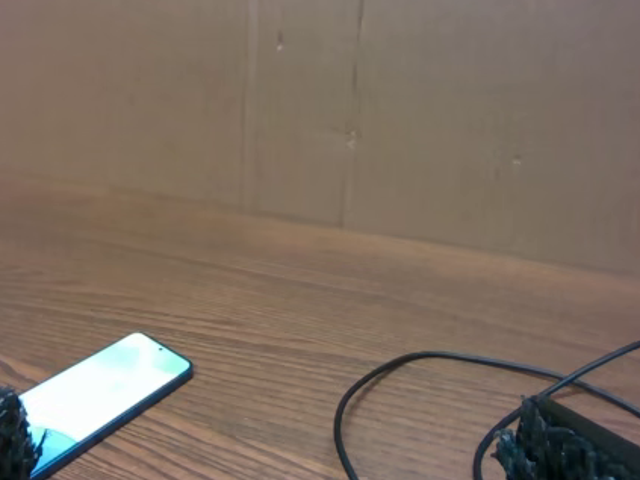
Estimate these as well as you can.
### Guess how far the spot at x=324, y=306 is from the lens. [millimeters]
482

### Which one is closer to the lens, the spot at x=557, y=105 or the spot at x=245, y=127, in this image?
spot at x=557, y=105

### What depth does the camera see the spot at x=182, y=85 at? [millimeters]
664

